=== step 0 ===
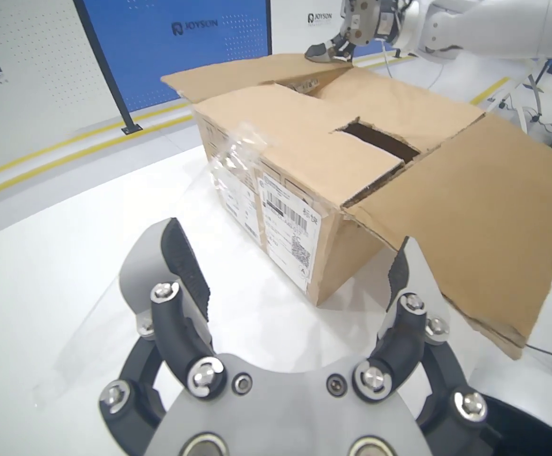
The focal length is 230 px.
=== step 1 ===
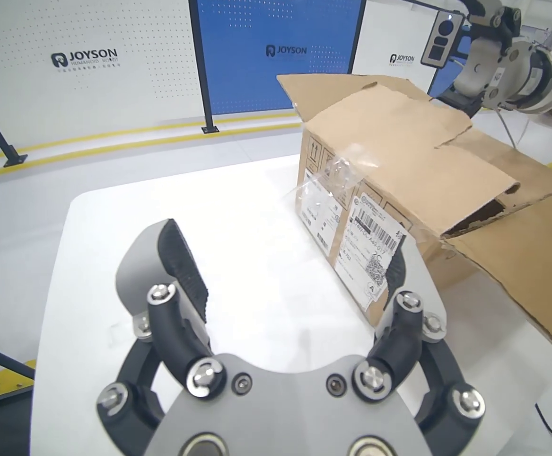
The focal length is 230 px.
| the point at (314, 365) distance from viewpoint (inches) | 10 |
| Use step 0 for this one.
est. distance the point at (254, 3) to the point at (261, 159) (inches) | 98 |
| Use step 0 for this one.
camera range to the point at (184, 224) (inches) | 14 |
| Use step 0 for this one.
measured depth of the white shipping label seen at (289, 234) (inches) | 9 |
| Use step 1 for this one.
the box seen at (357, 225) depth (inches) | 10 |
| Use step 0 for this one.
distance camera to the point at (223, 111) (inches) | 10 |
